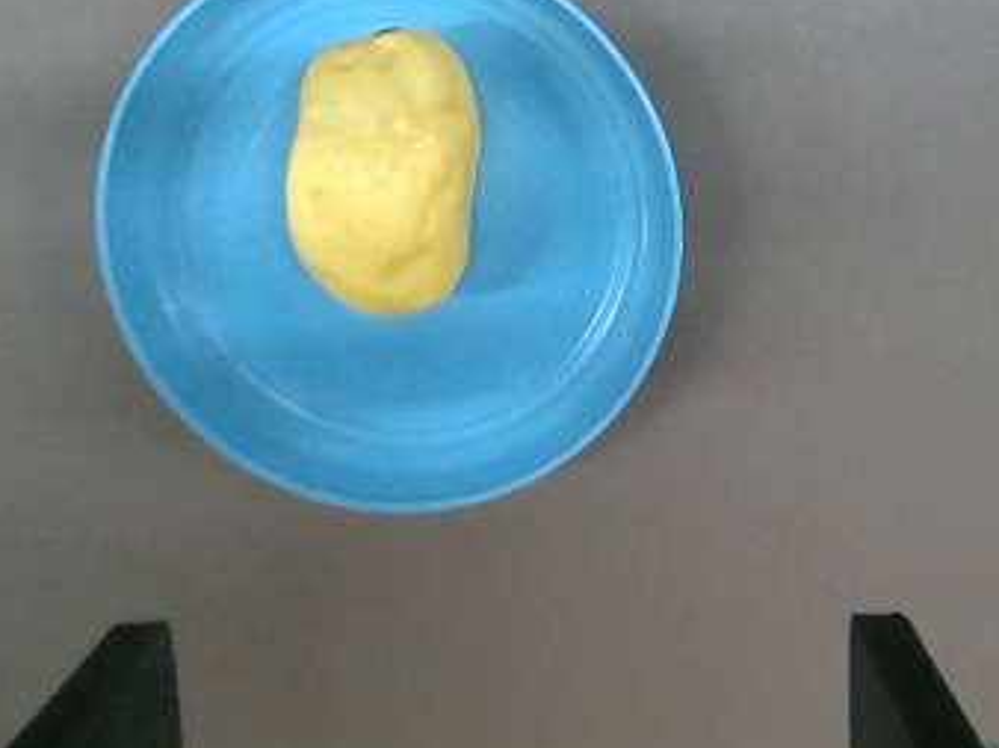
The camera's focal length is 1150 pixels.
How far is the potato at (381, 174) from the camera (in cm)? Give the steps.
Actual span ≈ 8.9 cm
Edge pixels: (368, 311), (396, 31)
Apparent span = √((396 - 368)² + (311 - 31)²) = 281 px
Depth = focal length · actual span / apparent span = 1150 · 8.9 / 281 = 36.4 cm
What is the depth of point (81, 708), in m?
0.125
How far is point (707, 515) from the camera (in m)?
0.425
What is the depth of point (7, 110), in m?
0.406
